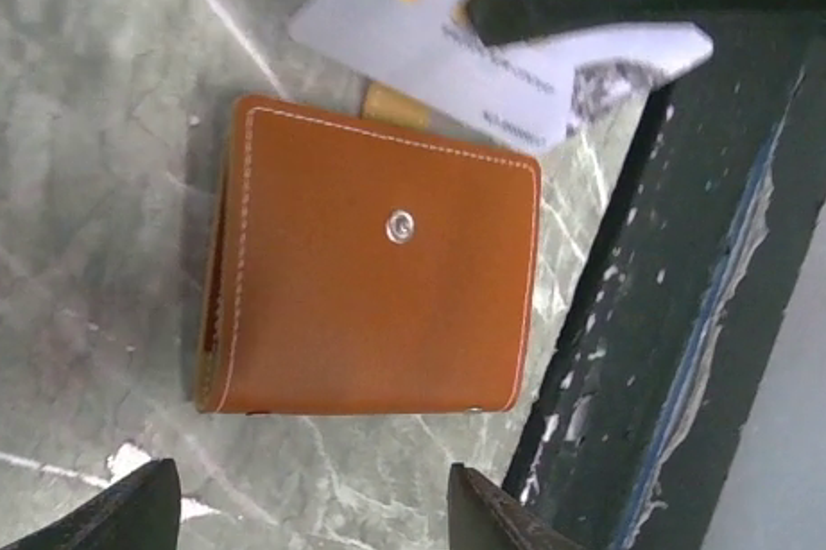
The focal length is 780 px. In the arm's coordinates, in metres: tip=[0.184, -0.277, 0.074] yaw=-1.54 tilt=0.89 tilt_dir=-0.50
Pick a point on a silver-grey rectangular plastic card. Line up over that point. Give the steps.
Silver-grey rectangular plastic card: at (375, 27)
Where the gripper would land: (190, 422)
Offset right in the picture ≈ 0.028 m
Offset up in the picture ≈ 0.092 m
Picture right, in the arm's axes = (cos(yaw), sin(yaw)) = (cos(-1.54), sin(-1.54)) = (0.031, -1.000)
Picture up, in the arm's axes = (-sin(yaw), cos(yaw)) = (1.000, 0.031)
Move = offset right × picture right + offset up × picture up = 0.028 × (0.031, -1.000) + 0.092 × (1.000, 0.031) = (0.093, -0.025) m
Target = tip + move = (0.184, -0.277) + (0.093, -0.025) = (0.277, -0.302) m
Distance to move = √(0.093² + (-0.025)²) = 0.096 m
Lined up before moving (within 0.02 m)? 0.096 ≥ 0.02, so no
